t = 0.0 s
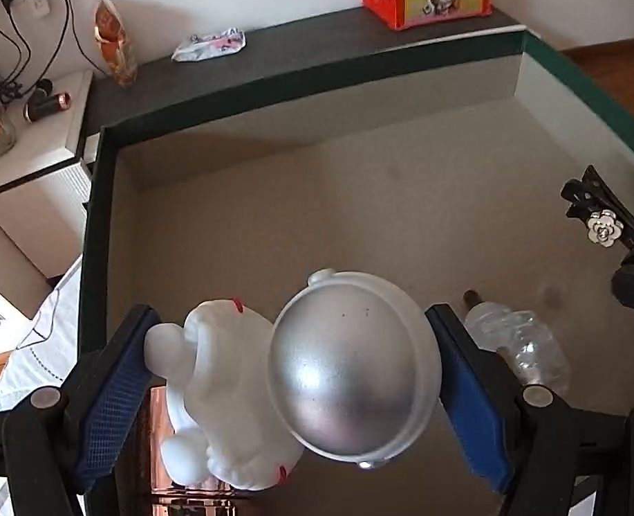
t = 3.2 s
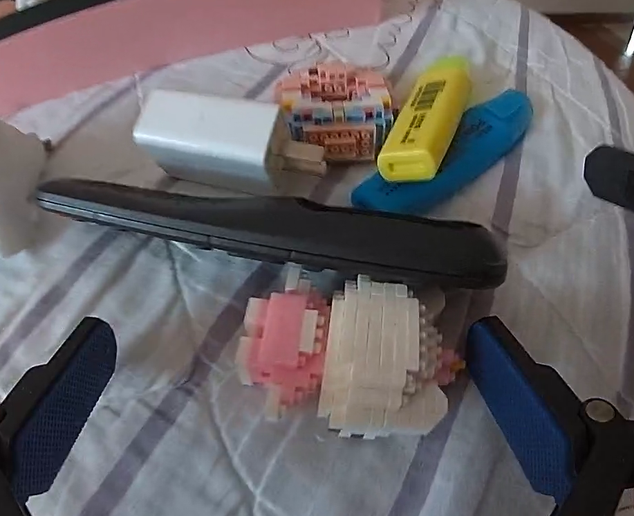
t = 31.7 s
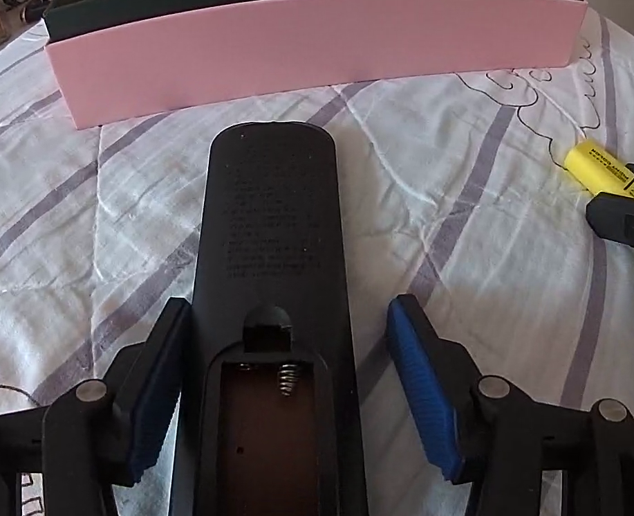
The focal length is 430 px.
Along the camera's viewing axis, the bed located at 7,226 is 0.131 metres out.
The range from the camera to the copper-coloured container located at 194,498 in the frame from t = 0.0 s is 0.115 metres.
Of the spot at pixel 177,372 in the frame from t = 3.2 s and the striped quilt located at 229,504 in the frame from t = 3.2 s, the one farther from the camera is the spot at pixel 177,372 in the frame from t = 3.2 s.
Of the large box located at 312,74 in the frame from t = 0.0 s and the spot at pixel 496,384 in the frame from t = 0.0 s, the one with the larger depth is the large box located at 312,74 in the frame from t = 0.0 s.
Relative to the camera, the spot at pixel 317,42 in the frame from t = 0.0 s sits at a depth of 0.960 metres.
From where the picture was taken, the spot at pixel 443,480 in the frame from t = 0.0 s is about 0.148 metres away.
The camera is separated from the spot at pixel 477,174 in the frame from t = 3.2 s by 0.160 metres.
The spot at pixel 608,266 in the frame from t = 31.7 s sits 0.133 metres from the camera.
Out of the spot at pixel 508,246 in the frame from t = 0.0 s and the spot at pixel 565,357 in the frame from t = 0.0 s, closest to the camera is the spot at pixel 565,357 in the frame from t = 0.0 s.
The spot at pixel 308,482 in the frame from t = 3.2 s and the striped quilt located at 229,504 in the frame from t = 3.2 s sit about 0.021 metres from each other.
